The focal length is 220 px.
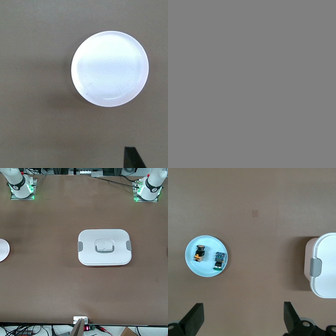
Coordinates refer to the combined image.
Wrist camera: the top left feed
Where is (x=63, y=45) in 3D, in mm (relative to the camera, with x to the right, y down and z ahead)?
(-49, -92, 522)

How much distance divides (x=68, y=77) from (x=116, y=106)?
14.6 cm

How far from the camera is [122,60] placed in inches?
20.85

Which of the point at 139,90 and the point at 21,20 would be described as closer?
the point at 21,20

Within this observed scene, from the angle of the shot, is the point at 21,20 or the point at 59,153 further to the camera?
the point at 59,153

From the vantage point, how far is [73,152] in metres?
0.60

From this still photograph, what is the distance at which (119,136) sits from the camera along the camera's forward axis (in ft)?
1.93

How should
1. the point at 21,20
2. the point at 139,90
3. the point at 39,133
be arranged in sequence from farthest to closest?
the point at 39,133, the point at 139,90, the point at 21,20

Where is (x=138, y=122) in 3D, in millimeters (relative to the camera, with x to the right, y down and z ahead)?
(142, 100, 580)

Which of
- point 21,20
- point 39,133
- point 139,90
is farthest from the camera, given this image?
point 39,133

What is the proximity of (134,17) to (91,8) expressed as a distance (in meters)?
0.10

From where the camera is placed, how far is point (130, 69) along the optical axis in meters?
0.54

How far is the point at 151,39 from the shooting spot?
0.53m

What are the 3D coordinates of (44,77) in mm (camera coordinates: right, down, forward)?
(-98, -16, 541)

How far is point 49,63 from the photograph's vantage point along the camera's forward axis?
53.2 cm

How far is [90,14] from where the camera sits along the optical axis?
50.6 centimetres

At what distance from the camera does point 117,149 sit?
23.59 inches

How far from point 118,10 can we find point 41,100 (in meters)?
0.29

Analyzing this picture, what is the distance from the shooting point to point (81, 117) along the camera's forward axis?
571mm

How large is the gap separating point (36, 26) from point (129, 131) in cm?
36.0

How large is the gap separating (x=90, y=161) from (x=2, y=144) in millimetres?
240

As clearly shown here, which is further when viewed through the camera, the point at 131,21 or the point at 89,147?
the point at 89,147

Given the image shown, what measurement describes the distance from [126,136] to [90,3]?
352mm
